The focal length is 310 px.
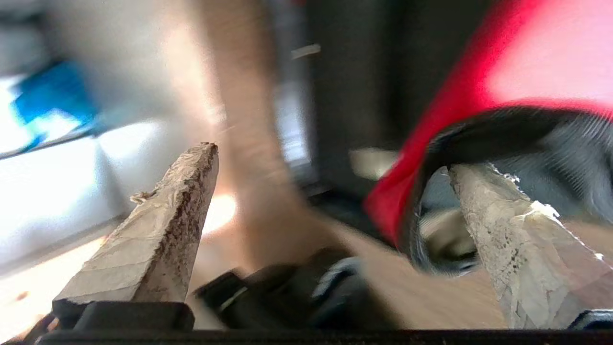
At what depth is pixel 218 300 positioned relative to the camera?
475 millimetres

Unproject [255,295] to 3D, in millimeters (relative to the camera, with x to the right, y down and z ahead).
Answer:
(-81, 191, 481)

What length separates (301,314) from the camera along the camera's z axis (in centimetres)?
46.0

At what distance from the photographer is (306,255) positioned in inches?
24.17

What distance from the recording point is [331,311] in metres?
0.488

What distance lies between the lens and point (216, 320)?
44.7 cm

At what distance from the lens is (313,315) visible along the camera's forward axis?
462mm

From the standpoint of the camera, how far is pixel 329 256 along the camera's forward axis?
53.4 cm

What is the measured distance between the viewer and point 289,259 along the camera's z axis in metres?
0.669

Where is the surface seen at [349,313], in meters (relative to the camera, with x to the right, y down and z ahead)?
(0.070, 0.236, 0.520)

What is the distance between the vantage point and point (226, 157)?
27.14 inches
